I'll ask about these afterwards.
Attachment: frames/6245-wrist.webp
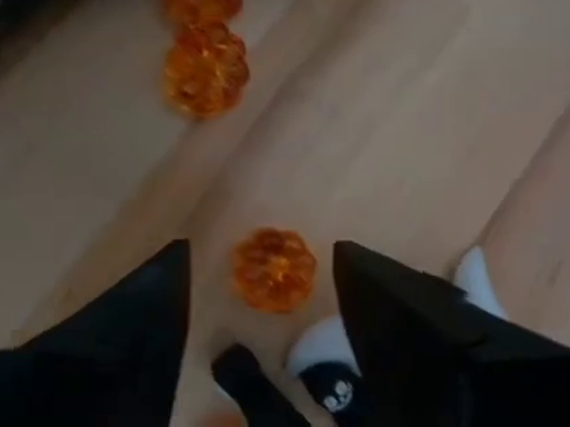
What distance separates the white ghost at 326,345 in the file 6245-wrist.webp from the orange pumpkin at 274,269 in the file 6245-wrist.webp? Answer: 2.9 centimeters
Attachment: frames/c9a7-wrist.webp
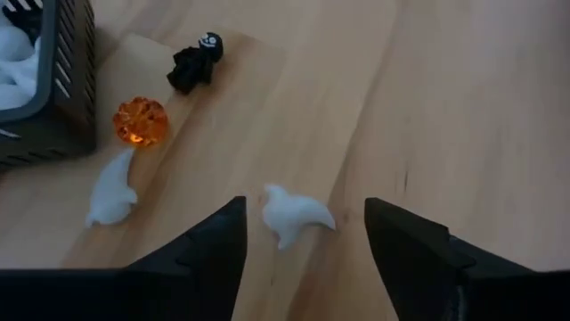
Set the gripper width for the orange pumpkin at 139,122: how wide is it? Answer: 2.3 centimeters
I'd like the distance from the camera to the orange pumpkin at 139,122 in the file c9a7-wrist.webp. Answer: 13.2 centimeters
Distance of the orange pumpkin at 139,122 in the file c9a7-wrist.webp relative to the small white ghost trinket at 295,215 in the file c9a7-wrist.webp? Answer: 8.4 centimeters
